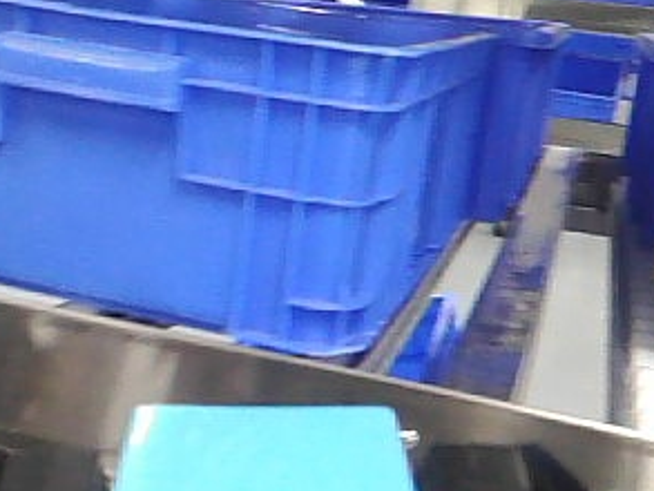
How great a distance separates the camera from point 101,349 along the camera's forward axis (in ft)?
1.669

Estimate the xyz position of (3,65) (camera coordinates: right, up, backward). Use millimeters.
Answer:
(-163, 91, -548)

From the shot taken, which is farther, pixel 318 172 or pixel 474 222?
pixel 474 222

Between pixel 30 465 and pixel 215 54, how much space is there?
0.431 meters

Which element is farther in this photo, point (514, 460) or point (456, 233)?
point (456, 233)

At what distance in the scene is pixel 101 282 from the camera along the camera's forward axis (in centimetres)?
57.8

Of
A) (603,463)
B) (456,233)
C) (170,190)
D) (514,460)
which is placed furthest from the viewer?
(456,233)

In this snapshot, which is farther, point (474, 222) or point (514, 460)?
point (474, 222)

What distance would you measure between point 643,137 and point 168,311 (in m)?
0.561

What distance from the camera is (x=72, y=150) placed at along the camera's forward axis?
0.561 m

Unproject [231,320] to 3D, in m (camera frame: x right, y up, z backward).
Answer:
(-0.049, -0.038, -0.555)

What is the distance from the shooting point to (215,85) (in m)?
0.521

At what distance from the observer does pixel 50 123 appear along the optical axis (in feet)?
1.843

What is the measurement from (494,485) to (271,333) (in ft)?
1.476

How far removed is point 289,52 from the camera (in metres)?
0.514

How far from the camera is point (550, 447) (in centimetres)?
49.5

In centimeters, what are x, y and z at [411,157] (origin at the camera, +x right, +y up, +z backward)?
(4.5, 4.7, -59.3)

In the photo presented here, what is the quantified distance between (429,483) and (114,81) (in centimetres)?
45.2

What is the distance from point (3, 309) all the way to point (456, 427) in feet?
0.720

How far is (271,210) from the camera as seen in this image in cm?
53.7

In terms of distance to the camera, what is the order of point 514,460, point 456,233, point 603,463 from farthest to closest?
point 456,233
point 603,463
point 514,460

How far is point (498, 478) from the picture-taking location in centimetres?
10.8

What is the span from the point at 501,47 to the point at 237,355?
478mm
